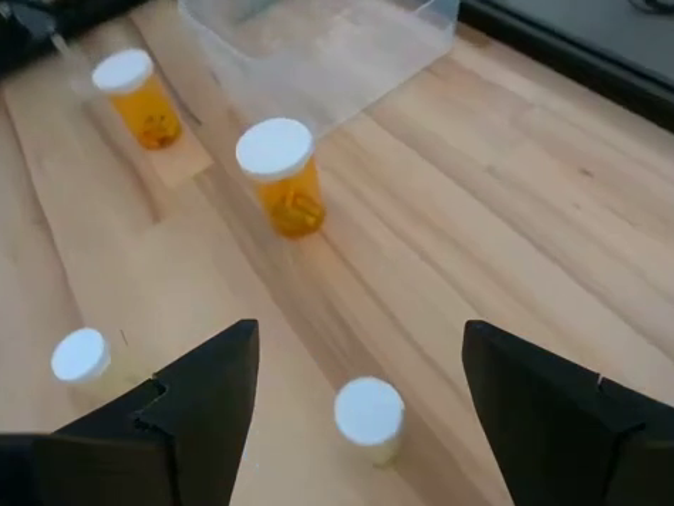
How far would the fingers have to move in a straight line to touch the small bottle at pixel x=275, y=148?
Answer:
18.1 cm
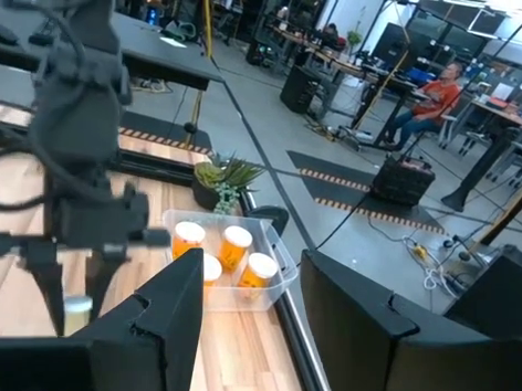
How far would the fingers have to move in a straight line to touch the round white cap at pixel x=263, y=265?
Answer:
44.1 cm
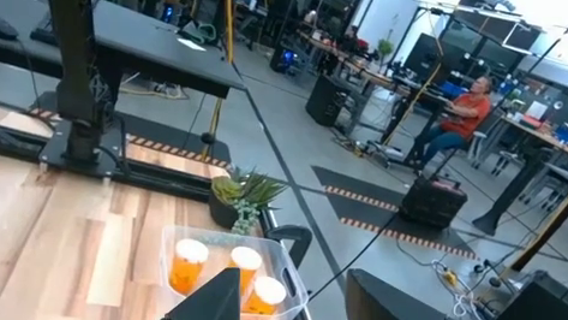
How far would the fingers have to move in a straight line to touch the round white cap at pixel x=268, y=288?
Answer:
43.7 cm
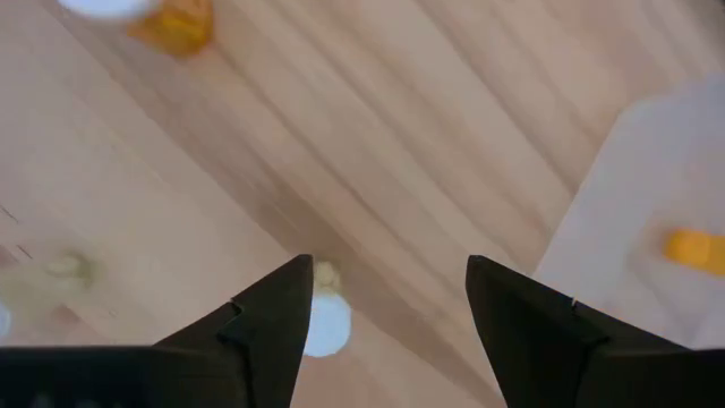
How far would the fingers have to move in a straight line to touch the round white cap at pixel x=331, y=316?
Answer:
5.5 cm
